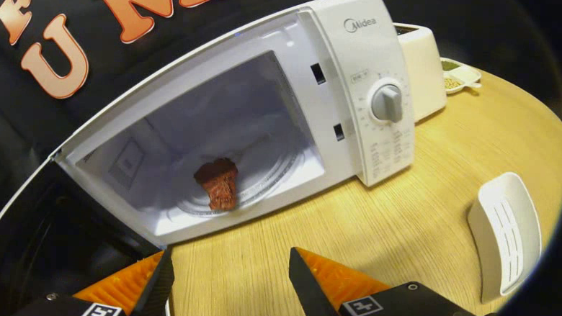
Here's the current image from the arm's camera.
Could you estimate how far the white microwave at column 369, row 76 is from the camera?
Approx. 7.4 inches.
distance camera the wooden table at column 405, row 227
Approx. 9.3 inches.
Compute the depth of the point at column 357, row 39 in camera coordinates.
Approx. 6.6 inches.
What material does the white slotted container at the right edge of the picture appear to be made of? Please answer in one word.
Plastic
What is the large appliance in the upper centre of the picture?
A white microwave oven
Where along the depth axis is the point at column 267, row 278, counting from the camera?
Approx. 9.5 inches.
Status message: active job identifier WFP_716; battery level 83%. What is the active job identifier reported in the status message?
The active job identifier is WFP_716.
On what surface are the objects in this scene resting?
A light wooden table
